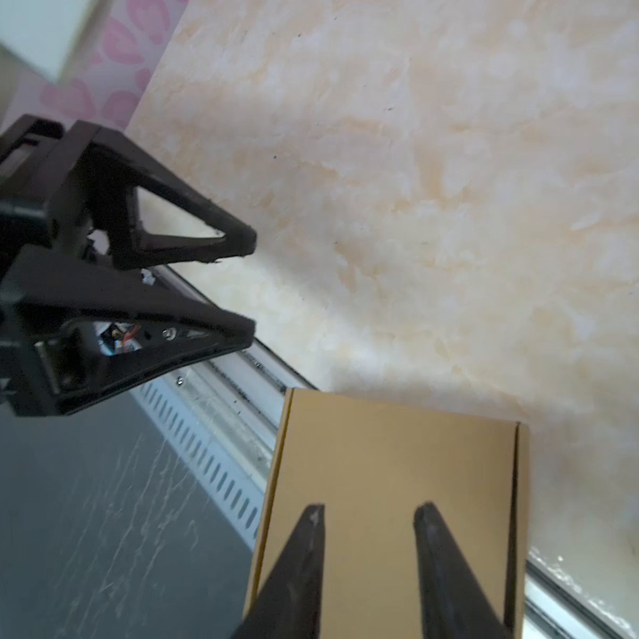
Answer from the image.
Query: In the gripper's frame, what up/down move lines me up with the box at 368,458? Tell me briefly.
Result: Move the gripper 7.5 cm down.
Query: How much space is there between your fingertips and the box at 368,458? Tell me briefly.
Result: The box at 368,458 sits 12.1 cm from the gripper's fingertips.
